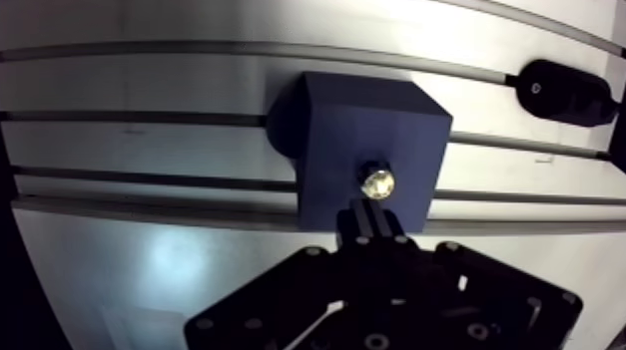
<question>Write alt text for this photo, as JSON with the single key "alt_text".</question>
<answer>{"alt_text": "Wrist-camera view of a black gripper at a shiny knob on a dark blue box, on a slotted metallic surface."}</answer>
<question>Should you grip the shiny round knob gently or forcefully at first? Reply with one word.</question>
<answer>Gently</answer>
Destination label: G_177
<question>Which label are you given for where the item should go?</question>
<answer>G_177</answer>
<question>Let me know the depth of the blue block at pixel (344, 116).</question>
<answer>about 18.5 centimetres</answer>
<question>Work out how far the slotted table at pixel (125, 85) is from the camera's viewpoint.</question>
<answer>about 23.5 centimetres</answer>
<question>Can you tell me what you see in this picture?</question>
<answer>A black gripper reaches toward a shiny round knob on a dark blue box-like object, which sits on a silvery surface with long parallel slots.</answer>
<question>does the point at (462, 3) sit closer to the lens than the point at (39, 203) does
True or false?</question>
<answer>true</answer>
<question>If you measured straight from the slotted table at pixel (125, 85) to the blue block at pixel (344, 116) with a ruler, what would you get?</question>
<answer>about 15.6 centimetres</answer>
